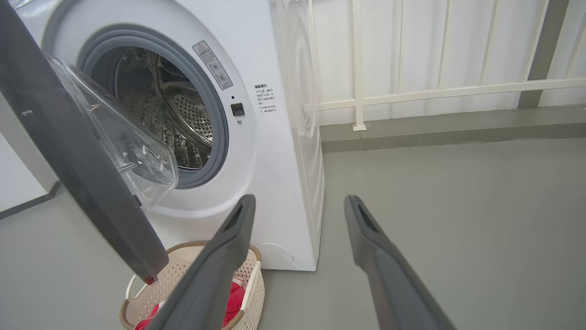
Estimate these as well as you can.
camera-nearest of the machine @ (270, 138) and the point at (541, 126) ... The machine @ (270, 138).
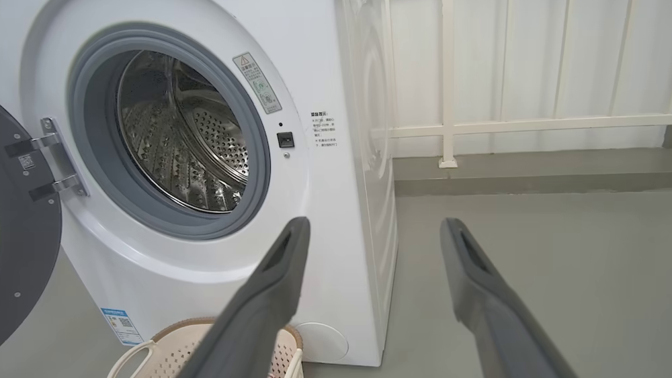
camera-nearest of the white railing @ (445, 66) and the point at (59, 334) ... The point at (59, 334).
